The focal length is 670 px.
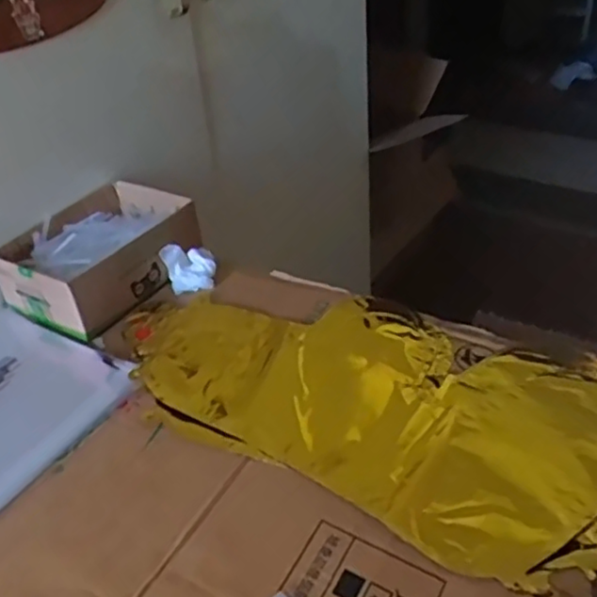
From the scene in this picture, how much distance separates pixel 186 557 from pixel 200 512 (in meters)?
0.035

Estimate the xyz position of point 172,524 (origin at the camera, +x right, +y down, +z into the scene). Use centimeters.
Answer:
(-9.0, 16.0, 49.0)

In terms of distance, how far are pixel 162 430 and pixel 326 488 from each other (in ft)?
0.477

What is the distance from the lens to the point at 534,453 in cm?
52.4

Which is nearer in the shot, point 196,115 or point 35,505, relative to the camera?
point 35,505

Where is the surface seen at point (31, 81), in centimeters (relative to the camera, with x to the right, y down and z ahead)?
(-30.1, -24.4, 73.0)

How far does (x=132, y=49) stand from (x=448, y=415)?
0.565 m

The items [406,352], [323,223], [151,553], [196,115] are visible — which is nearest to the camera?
[151,553]

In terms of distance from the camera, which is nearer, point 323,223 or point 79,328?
point 79,328

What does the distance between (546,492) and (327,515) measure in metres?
0.161

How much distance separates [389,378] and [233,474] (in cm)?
15.9

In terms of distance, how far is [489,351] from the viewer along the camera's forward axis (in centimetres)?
61.9

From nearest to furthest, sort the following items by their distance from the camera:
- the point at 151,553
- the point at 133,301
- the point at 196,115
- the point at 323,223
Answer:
the point at 151,553, the point at 133,301, the point at 196,115, the point at 323,223

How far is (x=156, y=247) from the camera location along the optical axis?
705mm

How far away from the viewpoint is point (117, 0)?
2.453ft

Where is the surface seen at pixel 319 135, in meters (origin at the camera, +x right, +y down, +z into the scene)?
(0.044, -0.338, 1.365)

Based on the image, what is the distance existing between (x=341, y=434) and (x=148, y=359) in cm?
19.9

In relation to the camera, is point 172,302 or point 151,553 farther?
point 172,302

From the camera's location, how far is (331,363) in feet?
1.963

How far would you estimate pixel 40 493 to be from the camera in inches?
20.04

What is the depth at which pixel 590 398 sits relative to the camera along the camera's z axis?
55.2 cm

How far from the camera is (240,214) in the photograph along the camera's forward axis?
4.725 ft

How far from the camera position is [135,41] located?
0.787 m
